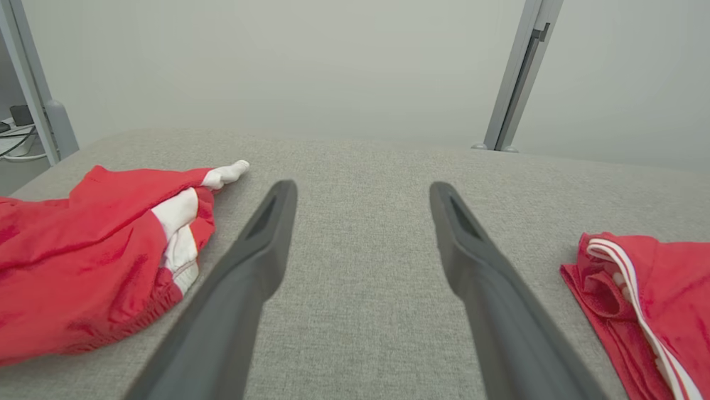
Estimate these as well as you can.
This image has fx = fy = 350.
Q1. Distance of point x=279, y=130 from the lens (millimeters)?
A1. About 762 mm

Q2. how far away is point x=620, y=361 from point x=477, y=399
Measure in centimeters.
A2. About 9.7 cm

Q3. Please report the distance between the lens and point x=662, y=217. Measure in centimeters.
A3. About 33.8 cm

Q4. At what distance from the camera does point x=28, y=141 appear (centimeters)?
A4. About 106.4 cm

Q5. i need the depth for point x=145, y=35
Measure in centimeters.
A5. About 66.2 cm

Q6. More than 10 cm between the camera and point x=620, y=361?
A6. Yes

